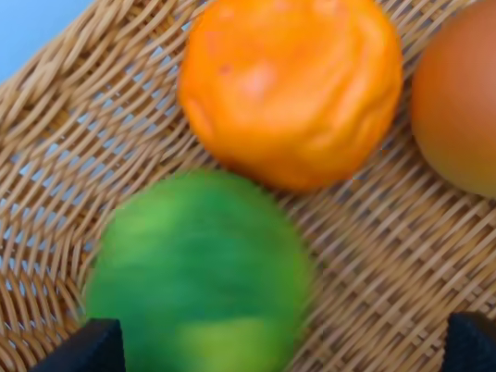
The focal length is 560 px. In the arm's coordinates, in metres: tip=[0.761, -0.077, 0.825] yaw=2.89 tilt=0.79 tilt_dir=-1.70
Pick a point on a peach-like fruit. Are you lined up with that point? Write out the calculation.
Peach-like fruit: at (490, 98)
Where the gripper would land if lowered vertically: (291, 344)
Gap right in the picture ≈ 0.056 m
Gap up in the picture ≈ 0.063 m
Picture right, in the arm's axes = (cos(yaw), sin(yaw)) = (cos(2.89), sin(2.89)) = (-0.969, 0.249)
Picture up, in the arm's axes = (-sin(yaw), cos(yaw)) = (-0.249, -0.969)
Move = gap right × picture right + gap up × picture up = 0.056 × (-0.969, 0.249) + 0.063 × (-0.249, -0.969) = (-0.070, -0.047) m
New position = tip + move = (0.761, -0.077) + (-0.070, -0.047) = (0.691, -0.124) m
Distance to move = √((-0.070)² + (-0.047)²) = 0.084 m
Lined up (within 0.02 m)? 0.084 ≥ 0.02, so no
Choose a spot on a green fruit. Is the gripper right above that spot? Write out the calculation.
Green fruit: at (199, 291)
Where the gripper would land if lowered vertically: (291, 344)
Gap right in the picture ≈ -0.020 m
Gap up in the picture ≈ 0.010 m
Picture right, in the arm's axes = (cos(yaw), sin(yaw)) = (cos(2.89), sin(2.89)) = (-0.969, 0.249)
Picture up, in the arm's axes = (-sin(yaw), cos(yaw)) = (-0.249, -0.969)
Move = gap right × picture right + gap up × picture up = -0.020 × (-0.969, 0.249) + 0.010 × (-0.249, -0.969) = (0.017, -0.015) m
New position = tip + move = (0.761, -0.077) + (0.017, -0.015) = (0.778, -0.092) m
Distance to move = √(0.017² + (-0.015)²) = 0.023 m
Lined up (within 0.02 m)? 0.023 ≥ 0.02, so no
